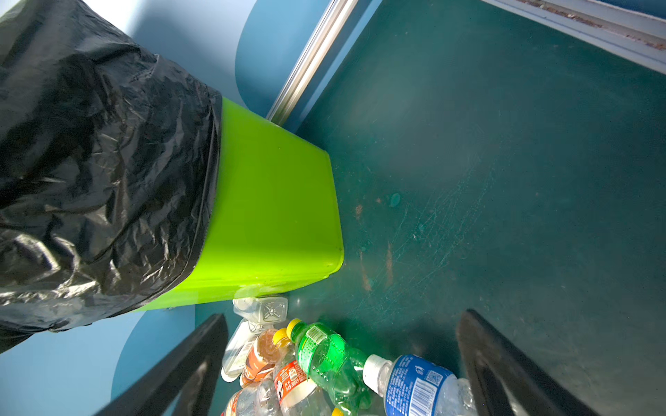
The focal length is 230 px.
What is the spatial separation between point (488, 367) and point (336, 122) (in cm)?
44.9

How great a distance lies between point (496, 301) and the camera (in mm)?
228

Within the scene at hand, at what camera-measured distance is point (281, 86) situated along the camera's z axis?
51.6 cm

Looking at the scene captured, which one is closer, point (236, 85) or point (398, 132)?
point (398, 132)

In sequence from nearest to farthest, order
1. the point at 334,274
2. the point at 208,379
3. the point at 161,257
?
the point at 208,379, the point at 161,257, the point at 334,274

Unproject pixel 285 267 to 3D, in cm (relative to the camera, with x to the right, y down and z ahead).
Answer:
(-6.9, 9.8, 32.2)

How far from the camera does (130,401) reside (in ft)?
0.187

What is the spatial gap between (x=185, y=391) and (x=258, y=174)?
0.897 ft

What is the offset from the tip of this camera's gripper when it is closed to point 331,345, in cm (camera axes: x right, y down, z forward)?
(-0.4, 14.1, 21.4)

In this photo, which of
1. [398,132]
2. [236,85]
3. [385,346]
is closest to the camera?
[385,346]

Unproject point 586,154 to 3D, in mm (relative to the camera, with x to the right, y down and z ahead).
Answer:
(219, -29, 203)

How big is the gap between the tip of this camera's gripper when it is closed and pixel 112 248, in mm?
212

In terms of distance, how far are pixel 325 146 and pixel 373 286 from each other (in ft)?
0.906

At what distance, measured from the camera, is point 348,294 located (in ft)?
1.202

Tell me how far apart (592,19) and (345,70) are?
0.366 m

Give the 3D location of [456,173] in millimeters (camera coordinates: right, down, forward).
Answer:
(146, -20, 282)

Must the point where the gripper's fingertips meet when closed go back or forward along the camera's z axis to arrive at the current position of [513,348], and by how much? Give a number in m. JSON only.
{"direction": "back", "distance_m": 0.023}

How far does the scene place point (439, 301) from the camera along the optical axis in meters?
0.266

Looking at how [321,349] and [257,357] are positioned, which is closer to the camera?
[321,349]

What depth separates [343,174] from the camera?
432 mm

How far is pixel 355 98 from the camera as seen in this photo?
1.485 ft

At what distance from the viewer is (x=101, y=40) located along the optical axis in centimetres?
23.1

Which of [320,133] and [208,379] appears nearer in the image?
[208,379]

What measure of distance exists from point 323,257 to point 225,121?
235 mm

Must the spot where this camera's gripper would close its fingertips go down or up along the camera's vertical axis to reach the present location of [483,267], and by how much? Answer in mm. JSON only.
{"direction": "down", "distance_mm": 24}

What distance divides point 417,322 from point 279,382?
0.230m

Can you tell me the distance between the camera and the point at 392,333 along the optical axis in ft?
0.981
